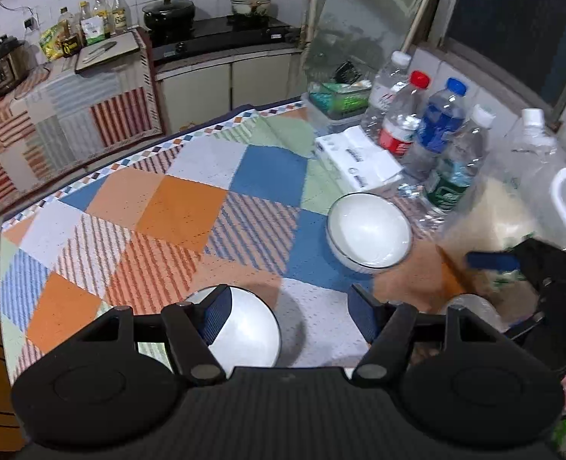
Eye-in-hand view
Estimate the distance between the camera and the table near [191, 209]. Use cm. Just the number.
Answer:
43
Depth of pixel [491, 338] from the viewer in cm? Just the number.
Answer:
7
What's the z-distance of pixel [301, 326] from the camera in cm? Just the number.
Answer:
34
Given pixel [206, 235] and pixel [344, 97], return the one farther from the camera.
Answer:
pixel [344, 97]
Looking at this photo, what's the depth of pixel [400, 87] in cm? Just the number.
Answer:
39
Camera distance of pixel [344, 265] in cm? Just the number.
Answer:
36
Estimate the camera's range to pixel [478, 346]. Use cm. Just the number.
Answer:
6
